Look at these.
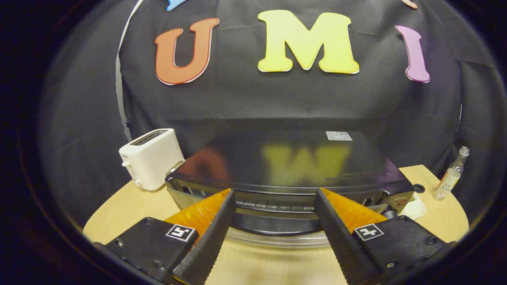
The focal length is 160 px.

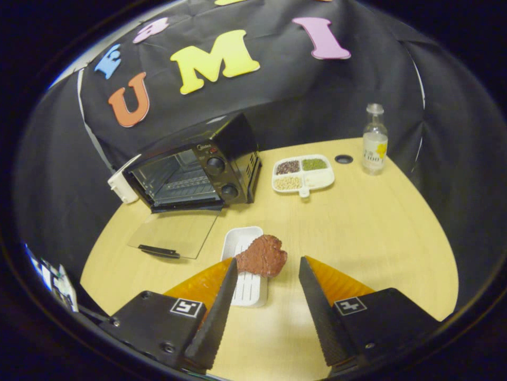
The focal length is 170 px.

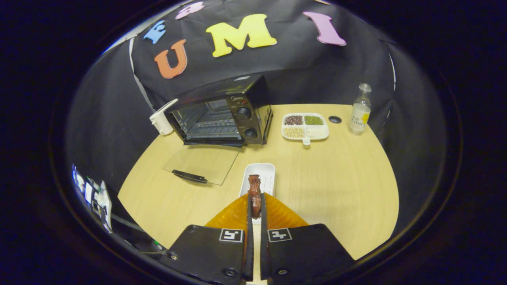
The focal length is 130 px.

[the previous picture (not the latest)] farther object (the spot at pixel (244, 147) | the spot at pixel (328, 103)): the spot at pixel (328, 103)
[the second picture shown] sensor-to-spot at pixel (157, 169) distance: 50.3 cm
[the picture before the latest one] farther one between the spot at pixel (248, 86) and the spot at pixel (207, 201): the spot at pixel (248, 86)
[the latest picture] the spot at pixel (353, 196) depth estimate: 20.1 cm
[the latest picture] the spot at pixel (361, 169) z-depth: 24.9 cm
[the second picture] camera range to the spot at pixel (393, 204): 26.6 cm
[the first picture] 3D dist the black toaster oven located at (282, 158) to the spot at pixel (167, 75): 60.8 cm
